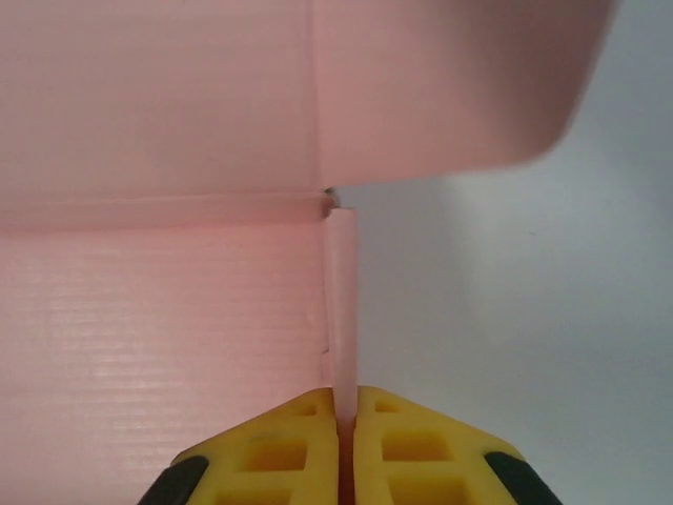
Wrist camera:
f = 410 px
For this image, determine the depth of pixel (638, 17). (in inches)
about 4.3 in

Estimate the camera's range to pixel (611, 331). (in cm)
about 11.3 cm

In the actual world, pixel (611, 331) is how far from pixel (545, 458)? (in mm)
about 40 mm

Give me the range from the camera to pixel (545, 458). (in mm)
about 115 mm

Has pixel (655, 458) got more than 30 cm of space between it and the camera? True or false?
false

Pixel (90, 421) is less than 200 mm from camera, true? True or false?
true

